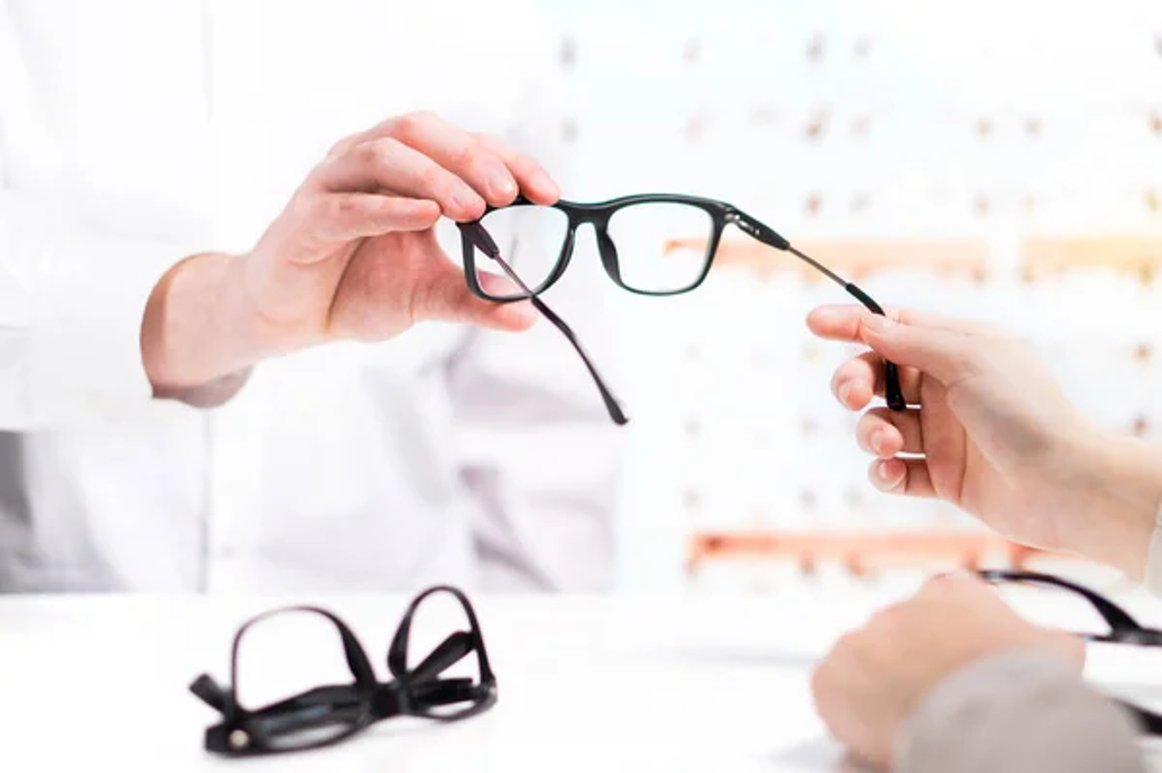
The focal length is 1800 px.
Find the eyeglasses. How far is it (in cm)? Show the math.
Location: (638, 264)
Edges: (459, 229), (882, 310)
Span in the image = √((882 - 459)² + (310 - 229)²) = 431 px
True span ≈ 22.5 cm
Distance = focal length · true span / span in the image = 1800 · 22.5 / 431 = 94.0 cm
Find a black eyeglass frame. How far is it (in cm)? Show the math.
Location: (612, 264)
Edges: (461, 241), (880, 307)
Span in the image = √((880 - 461)² + (307 - 241)²) = 424 px
True span ≈ 19.3 cm
Distance = focal length · true span / span in the image = 1800 · 19.3 / 424 = 81.9 cm
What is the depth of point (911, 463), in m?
0.84
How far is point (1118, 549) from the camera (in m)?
0.76
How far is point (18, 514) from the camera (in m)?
1.13
